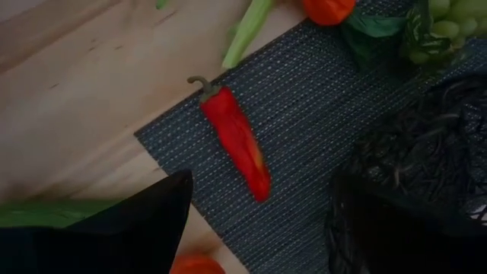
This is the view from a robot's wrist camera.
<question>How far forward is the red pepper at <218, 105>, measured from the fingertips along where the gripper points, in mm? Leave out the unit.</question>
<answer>107</answer>
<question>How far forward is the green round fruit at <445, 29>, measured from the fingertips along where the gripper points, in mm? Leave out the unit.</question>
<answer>132</answer>
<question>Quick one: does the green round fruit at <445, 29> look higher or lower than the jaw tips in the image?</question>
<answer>higher</answer>
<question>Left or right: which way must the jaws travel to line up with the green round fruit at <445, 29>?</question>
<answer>right</answer>
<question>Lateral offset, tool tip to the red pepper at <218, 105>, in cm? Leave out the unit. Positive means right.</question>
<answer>-3.3</answer>
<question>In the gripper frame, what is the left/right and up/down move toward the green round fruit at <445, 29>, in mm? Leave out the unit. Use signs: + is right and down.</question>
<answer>161, -73</answer>
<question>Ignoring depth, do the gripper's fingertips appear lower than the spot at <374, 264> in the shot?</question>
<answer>no</answer>
